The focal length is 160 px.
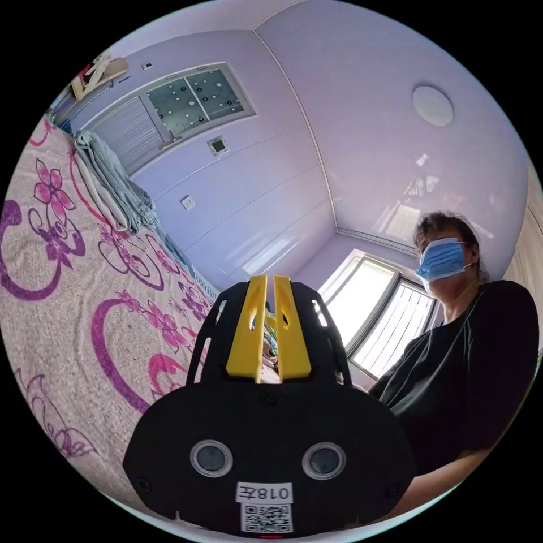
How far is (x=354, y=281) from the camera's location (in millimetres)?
3157

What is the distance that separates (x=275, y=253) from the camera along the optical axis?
127.16 inches

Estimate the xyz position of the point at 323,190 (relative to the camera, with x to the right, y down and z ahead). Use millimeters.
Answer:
(1205, -2023, 3327)

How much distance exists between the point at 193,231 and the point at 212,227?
0.998 ft

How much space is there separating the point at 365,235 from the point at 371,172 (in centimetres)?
156.7

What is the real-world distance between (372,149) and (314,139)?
131.2cm

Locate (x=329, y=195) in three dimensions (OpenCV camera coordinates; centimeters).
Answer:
(140.0, -197.6, 349.4)

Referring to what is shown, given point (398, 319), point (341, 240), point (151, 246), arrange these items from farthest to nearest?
point (341, 240) > point (398, 319) > point (151, 246)

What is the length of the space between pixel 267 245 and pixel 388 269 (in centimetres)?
267.0

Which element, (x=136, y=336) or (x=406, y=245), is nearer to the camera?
(x=136, y=336)

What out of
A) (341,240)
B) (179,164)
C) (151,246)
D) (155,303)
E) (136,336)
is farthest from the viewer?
(341,240)

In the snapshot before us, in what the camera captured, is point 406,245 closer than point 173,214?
No

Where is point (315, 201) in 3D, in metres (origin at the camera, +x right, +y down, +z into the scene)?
(0.982, -1.694, 3.314)

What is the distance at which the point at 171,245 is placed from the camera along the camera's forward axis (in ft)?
5.32

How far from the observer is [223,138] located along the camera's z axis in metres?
1.81

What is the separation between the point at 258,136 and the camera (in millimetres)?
2078

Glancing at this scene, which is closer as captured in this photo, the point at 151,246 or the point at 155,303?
the point at 155,303

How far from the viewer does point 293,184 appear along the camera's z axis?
112.00 inches

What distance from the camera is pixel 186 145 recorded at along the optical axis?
1579 millimetres

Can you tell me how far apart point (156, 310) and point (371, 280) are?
3.56m

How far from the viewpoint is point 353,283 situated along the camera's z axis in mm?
3141

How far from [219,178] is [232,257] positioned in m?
1.32

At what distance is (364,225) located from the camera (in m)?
3.31
